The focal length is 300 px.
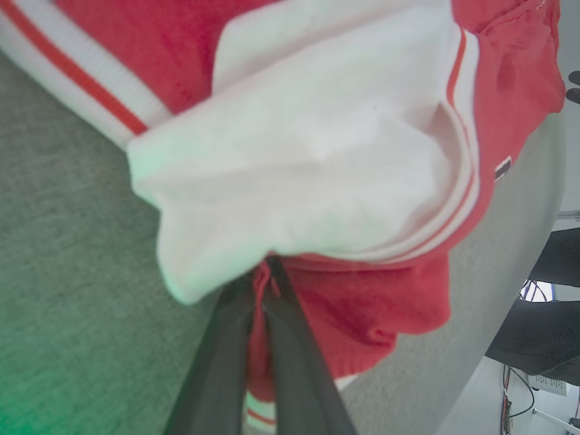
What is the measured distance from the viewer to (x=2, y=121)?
0.054m

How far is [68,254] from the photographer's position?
0.203 ft

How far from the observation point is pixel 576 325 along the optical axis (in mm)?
531

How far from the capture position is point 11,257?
5.6 cm

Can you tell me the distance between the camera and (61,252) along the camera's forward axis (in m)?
0.061

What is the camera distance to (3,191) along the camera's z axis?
55mm

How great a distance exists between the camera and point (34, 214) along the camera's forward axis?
58 mm
